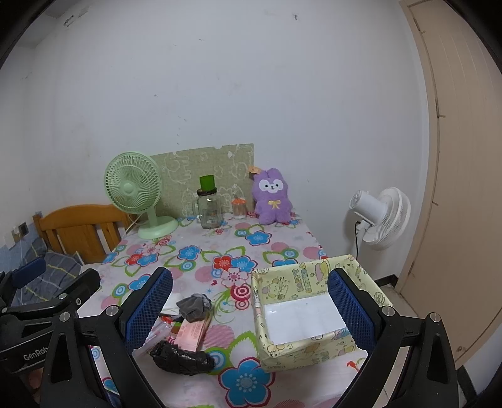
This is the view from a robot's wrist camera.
An arrow drawn on the photo from the green lid to the white floor fan points which way horizontally, left or right? Right
If the green lid should be pushed toward the white floor fan, do the fingers go on its left or right side in the camera image? Left
